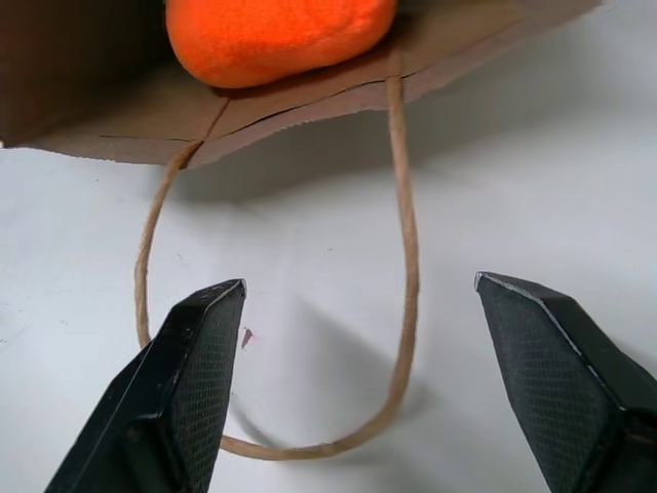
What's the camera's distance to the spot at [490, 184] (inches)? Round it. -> 5 inches
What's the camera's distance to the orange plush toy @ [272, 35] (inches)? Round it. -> 5 inches
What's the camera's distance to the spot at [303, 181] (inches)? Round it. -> 6 inches
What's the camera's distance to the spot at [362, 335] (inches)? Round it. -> 5 inches
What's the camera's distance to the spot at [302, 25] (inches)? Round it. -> 5 inches
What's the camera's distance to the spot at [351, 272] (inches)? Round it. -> 5 inches
